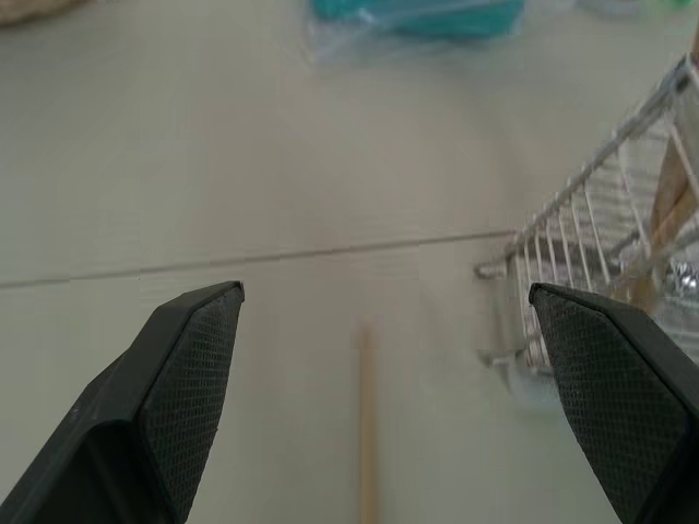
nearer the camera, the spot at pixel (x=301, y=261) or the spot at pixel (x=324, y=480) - The spot at pixel (x=324, y=480)
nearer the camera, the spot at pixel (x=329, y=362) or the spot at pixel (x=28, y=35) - The spot at pixel (x=329, y=362)
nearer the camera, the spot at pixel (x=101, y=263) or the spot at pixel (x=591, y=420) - The spot at pixel (x=591, y=420)
